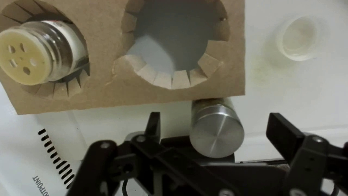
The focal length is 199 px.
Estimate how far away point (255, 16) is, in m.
0.21
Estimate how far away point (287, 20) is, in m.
0.21
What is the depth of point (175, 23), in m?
0.22
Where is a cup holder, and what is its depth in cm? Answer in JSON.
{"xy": [104, 54], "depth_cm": 16.1}
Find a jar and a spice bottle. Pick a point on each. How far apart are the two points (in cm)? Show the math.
Jar: pixel (24, 57), depth ≈ 13.7 cm
Spice bottle: pixel (217, 133), depth ≈ 16.3 cm
Offset in the image plane ≈ 14.9 cm
Depth offset = 16.3 - 13.7 = 2.6 cm
Distance = √(offset in the image plane² + depth offset²) = √(14.9² + 2.6²) = 15.1 cm
